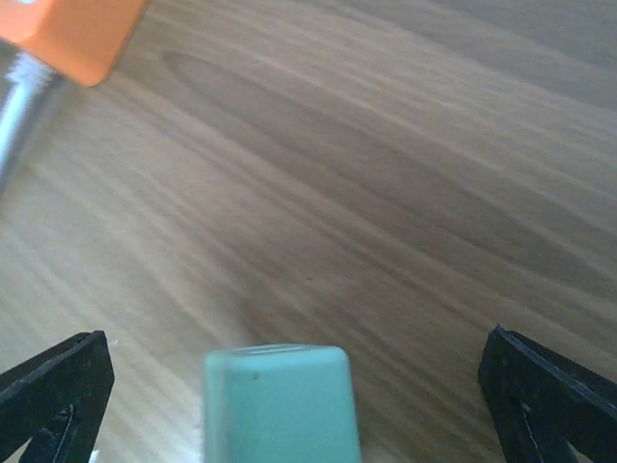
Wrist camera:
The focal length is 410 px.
- Would taping a card over the right half of the image leave the strip seen at (60, 6) mostly uncovered?
[A] no [B] yes
- B
- Suppose a radar at the camera lens pinged once. Would the echo off the blurred mint-green blocky plug seen at (278, 401) arrive before the echo off the strip seen at (60, 6)?
[A] no [B] yes
- B
- If a robot told to pick up whichever of the blurred mint-green blocky plug seen at (278, 401) or the strip seen at (60, 6) is on the left grabbed the wrong one, which did it grab?
[A] the strip [B] the blurred mint-green blocky plug
- B
- Moving straight at a fixed speed, which of the strip seen at (60, 6) or the blurred mint-green blocky plug seen at (278, 401) would take the camera fewer seconds to touch?
[A] the strip [B] the blurred mint-green blocky plug
- B
